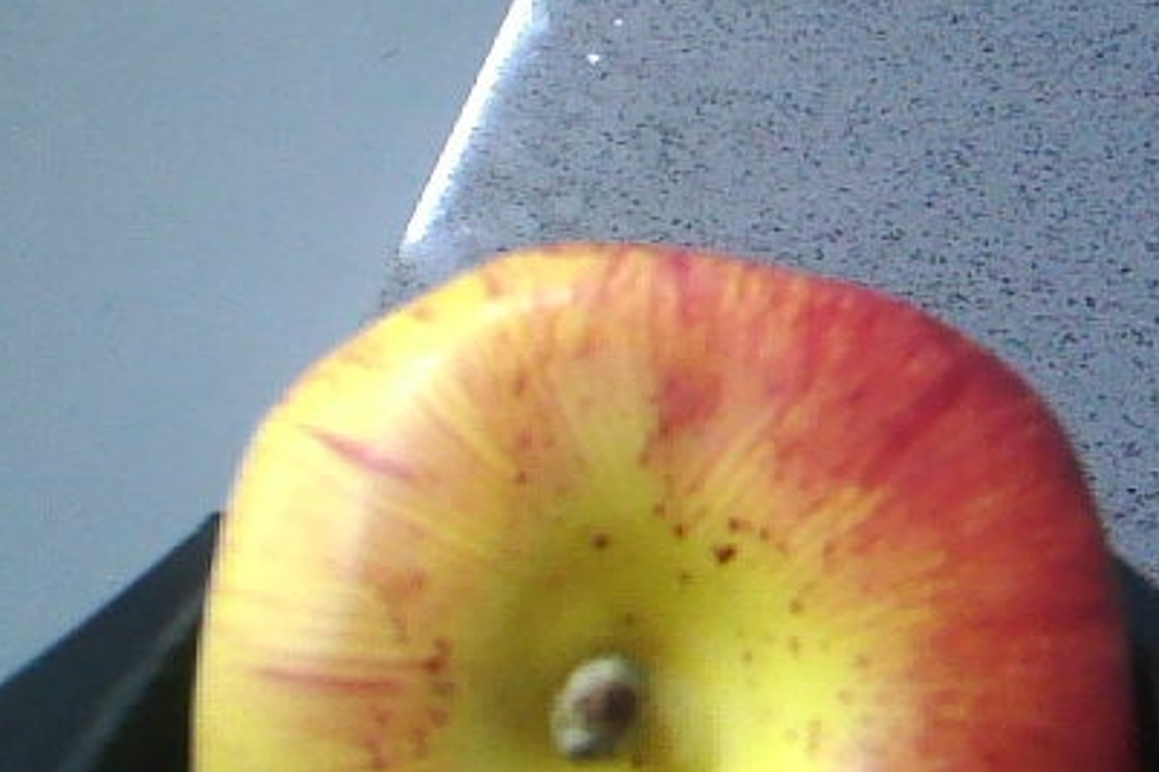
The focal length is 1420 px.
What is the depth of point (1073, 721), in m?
0.09
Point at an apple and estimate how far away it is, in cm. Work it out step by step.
Pixel: (663, 652)
Edge pixels: (203, 625), (1122, 625)
Size in pixels = 1122 - 203 = 919 px
Real size ≈ 5.8 cm
Depth = focal length * real size / size in pixels = 1420 * 5.8 / 919 = 9.0 cm
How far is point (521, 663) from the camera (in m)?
0.09
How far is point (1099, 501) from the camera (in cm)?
41.7
